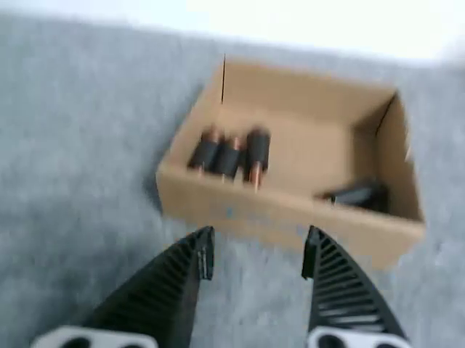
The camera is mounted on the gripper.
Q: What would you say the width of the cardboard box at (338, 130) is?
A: 6.0 in
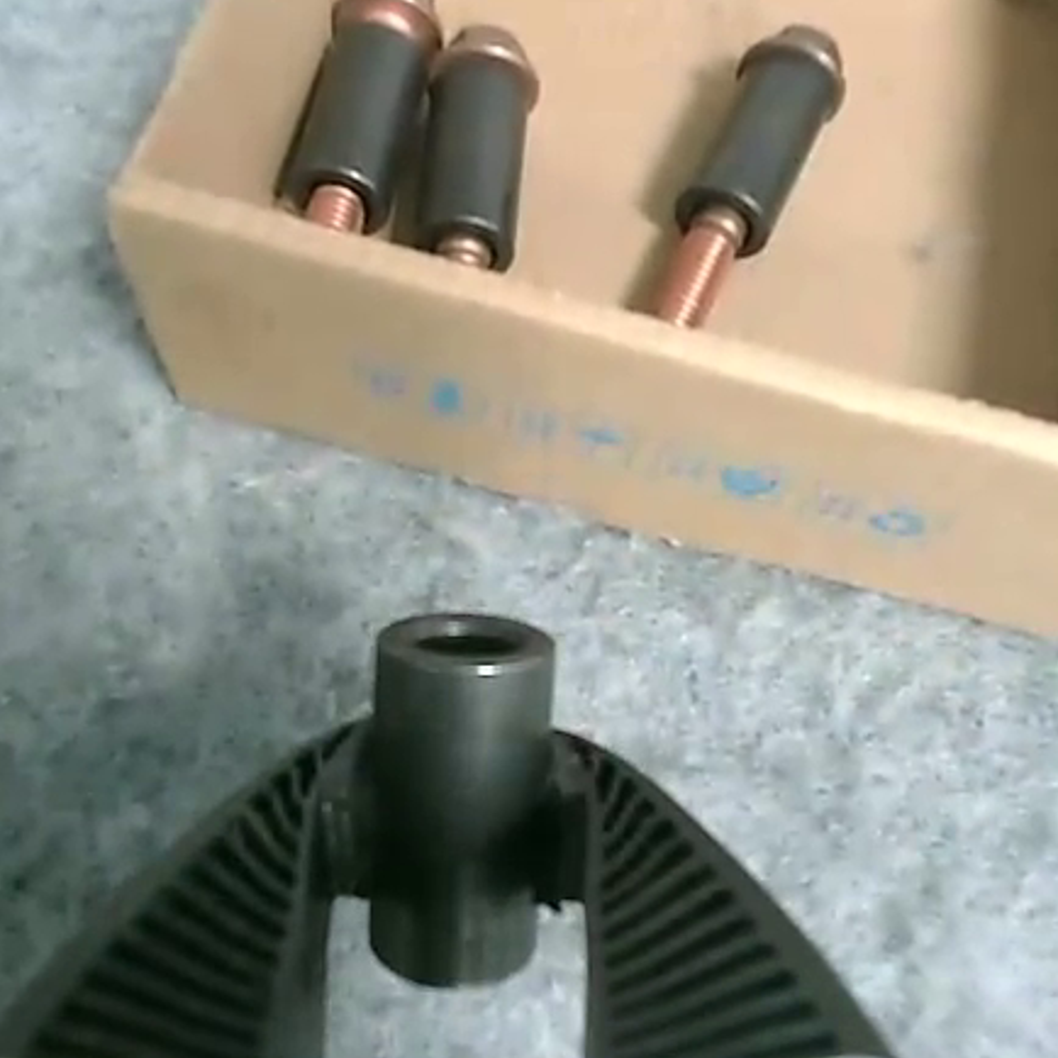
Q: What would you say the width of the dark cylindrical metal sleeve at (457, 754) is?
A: 0.7 in
